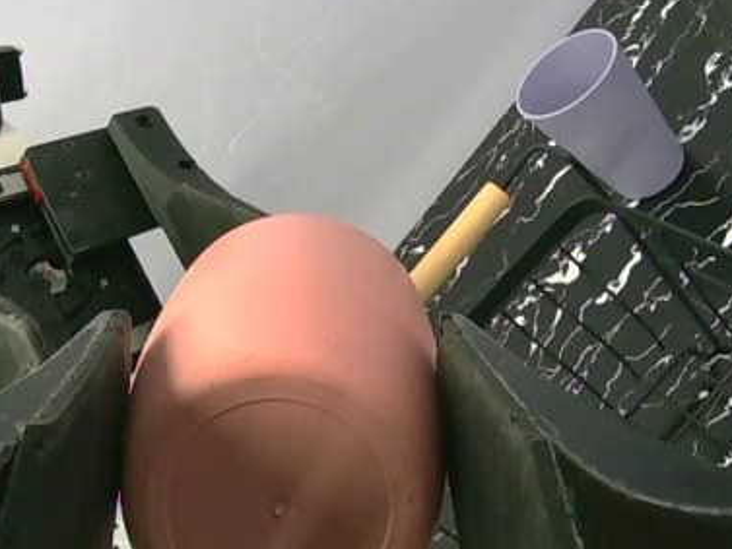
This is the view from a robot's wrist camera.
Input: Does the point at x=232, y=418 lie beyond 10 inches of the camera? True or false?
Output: false
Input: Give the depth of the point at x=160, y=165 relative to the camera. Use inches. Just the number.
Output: 11.5
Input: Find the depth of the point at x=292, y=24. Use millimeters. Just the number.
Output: 772
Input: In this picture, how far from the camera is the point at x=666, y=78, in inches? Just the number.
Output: 27.6
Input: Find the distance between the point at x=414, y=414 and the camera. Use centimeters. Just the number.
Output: 12.3
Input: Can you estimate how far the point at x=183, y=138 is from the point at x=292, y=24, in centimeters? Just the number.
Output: 16.4
